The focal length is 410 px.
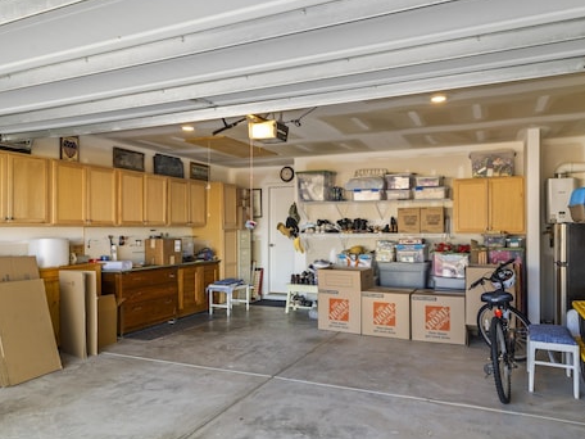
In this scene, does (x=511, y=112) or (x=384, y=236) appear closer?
(x=511, y=112)

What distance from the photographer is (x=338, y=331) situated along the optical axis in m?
5.25

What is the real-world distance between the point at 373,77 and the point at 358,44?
506mm

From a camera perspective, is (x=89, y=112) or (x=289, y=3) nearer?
(x=289, y=3)

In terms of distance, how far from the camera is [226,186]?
7212mm

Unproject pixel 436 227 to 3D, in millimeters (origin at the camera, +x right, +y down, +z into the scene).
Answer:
(2051, 119, 5582)

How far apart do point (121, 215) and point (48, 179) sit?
0.99 meters

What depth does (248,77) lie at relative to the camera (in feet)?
8.04

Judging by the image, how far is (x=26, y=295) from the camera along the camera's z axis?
13.3 feet

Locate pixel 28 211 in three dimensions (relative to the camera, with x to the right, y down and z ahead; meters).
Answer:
(-2.80, -0.08, 4.62)

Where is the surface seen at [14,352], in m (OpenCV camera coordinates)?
(-2.45, 1.18, 3.82)

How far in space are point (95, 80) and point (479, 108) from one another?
3332mm

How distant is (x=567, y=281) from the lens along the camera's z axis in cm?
359

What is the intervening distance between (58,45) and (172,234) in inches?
192

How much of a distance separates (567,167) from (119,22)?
209 inches

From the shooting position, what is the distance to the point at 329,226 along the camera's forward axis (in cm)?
648

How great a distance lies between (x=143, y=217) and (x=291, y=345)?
2.85 m

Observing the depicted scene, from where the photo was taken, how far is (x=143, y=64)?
7.40 ft

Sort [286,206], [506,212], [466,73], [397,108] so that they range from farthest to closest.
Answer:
[286,206]
[506,212]
[397,108]
[466,73]

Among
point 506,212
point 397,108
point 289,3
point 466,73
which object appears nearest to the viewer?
point 289,3

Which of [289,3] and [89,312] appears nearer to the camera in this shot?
[289,3]

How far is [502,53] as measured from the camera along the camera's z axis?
6.76ft

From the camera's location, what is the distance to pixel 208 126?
193 inches
